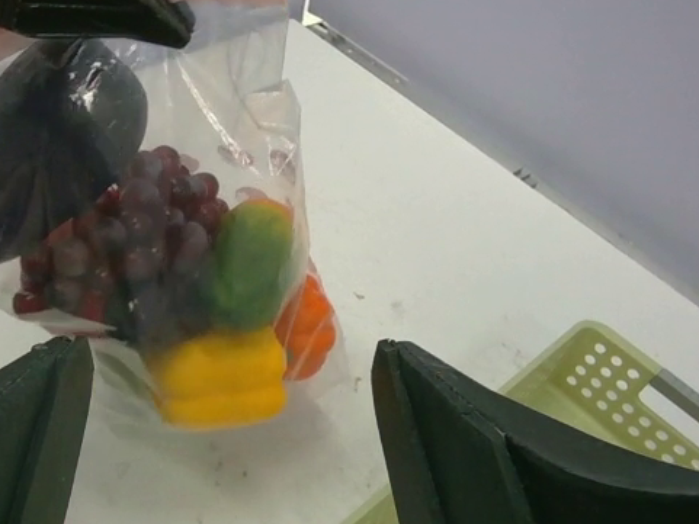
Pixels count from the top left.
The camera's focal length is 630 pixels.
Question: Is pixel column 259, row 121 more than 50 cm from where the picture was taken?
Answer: no

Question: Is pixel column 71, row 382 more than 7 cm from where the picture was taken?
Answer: yes

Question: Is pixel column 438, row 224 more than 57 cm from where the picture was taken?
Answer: yes

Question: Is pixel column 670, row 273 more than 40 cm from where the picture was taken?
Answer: yes

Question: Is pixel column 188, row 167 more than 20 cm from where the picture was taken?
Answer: yes

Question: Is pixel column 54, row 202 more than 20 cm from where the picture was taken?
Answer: yes

